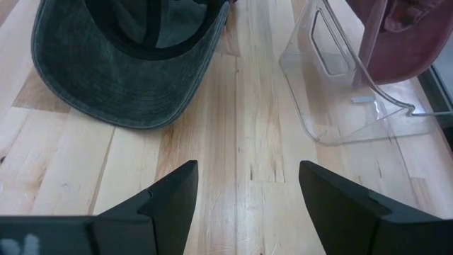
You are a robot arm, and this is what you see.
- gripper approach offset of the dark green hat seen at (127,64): 14.3 cm
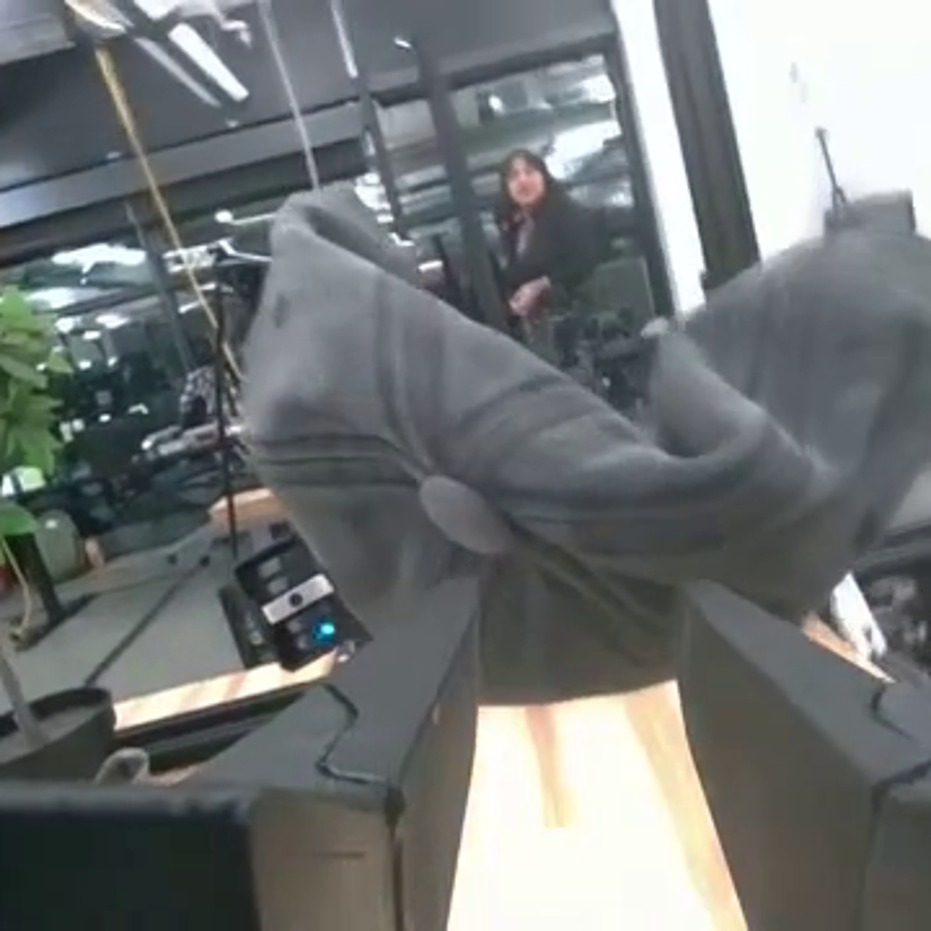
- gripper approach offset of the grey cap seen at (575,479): 4.2 cm
